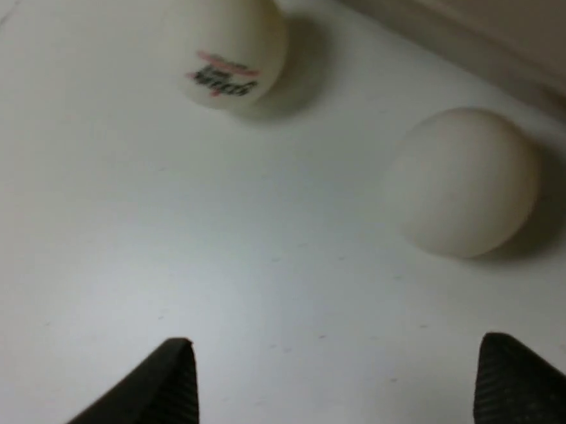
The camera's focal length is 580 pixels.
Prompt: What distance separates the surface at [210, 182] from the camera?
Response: approx. 20.1 centimetres

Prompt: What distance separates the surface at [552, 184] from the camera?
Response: approx. 17.2 centimetres

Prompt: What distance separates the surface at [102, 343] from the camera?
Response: approx. 19.7 centimetres

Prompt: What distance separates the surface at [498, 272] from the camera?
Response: approx. 17.0 centimetres

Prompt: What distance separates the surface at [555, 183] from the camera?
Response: approx. 17.2 centimetres

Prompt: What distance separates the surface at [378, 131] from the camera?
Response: approx. 19.0 centimetres

